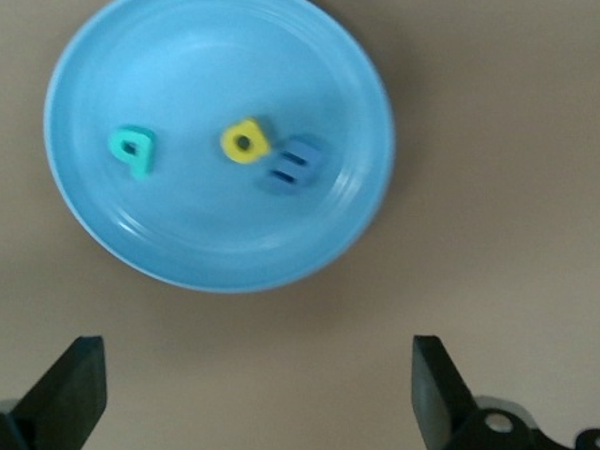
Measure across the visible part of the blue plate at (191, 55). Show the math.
Physical size: about 19.6 cm
Opposite edges: (45, 133), (392, 133)
Apparent size = 392 - 45 = 347 px
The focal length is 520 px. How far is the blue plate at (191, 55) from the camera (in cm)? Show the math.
Depth = focal length * physical size / apparent size = 520 * 19.6 / 347 = 29.4 cm
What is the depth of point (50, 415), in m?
0.117
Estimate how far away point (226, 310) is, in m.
0.374
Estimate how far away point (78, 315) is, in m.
0.372
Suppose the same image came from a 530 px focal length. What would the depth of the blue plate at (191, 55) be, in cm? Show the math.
Depth = focal length * physical size / apparent size = 530 * 19.6 / 347 = 29.9 cm
